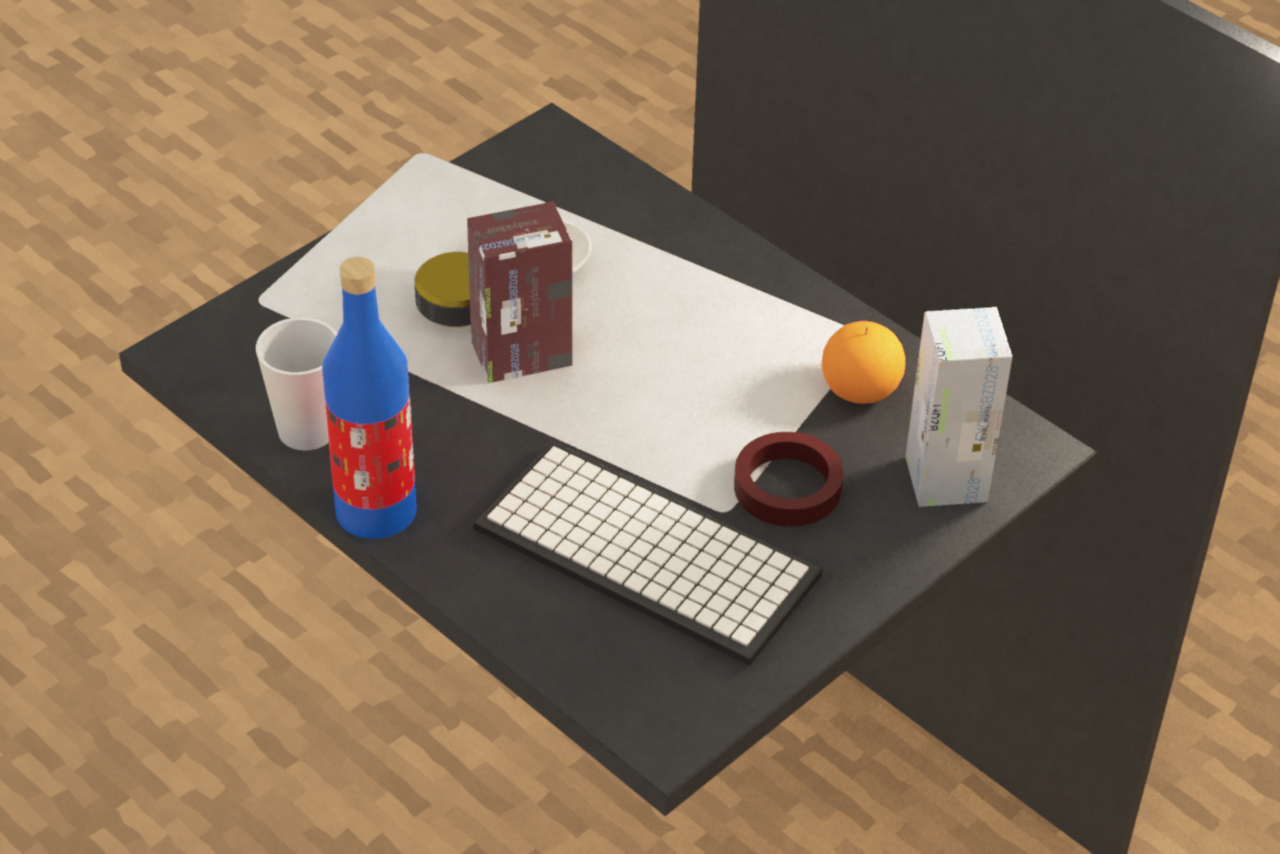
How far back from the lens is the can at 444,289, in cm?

~253 centimetres

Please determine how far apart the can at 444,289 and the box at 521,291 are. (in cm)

~14 centimetres

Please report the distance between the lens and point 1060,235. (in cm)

~269 centimetres

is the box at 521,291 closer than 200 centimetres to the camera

No

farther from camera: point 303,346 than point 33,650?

No

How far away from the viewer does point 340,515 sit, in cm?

~234 centimetres

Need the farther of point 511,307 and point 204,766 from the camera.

Point 204,766

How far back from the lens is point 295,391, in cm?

~235 centimetres

